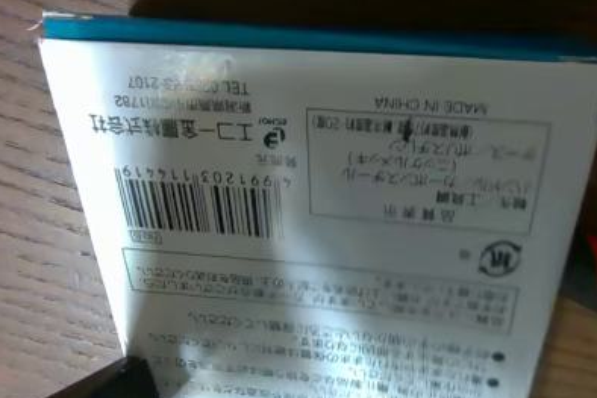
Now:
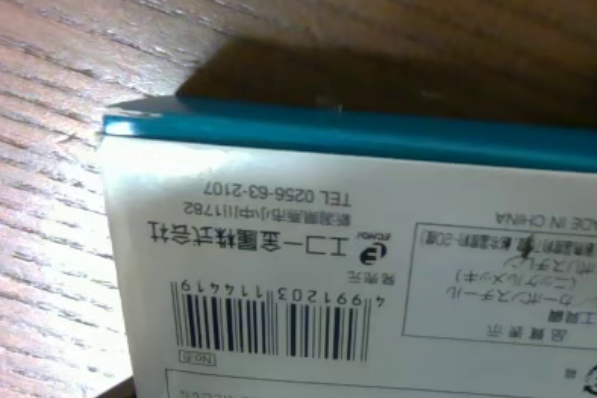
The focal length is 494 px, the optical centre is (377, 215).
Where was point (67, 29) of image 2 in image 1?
out of view
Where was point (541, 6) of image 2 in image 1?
out of view
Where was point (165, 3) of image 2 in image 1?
out of view
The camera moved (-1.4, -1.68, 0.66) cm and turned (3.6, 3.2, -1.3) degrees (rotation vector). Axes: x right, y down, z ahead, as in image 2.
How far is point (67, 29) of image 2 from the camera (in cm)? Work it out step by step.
Match in image 1: out of view, so can't triangulate
Estimated depth: about 7.0 cm
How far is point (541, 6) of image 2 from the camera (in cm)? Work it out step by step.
Match in image 1: out of view, so can't triangulate
Estimated depth: about 6.9 cm
